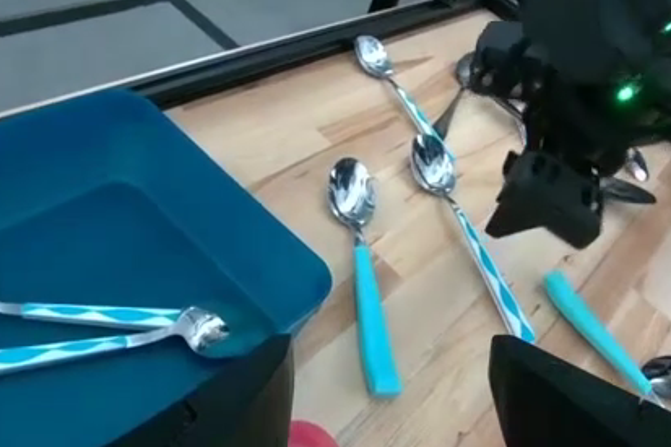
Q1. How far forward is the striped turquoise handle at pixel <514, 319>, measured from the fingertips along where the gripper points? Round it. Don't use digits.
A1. Twenty-five centimetres

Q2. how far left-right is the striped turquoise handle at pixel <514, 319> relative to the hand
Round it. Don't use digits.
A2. Right by eleven centimetres

